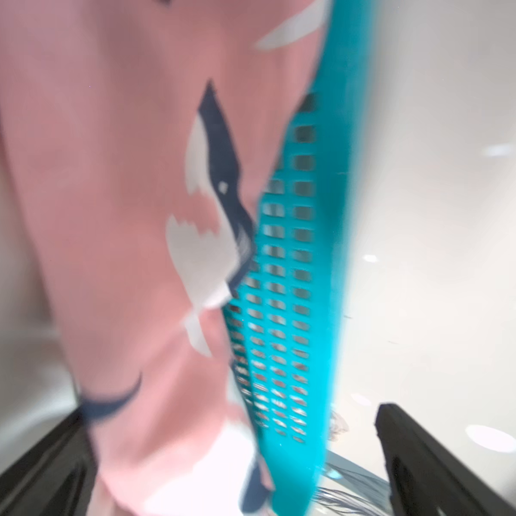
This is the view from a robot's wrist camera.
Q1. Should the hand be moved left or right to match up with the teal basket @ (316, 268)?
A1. Right

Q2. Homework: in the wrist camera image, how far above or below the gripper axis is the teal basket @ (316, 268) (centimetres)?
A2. Up 2.0 centimeters

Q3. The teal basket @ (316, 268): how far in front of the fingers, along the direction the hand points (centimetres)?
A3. 5.7 centimeters

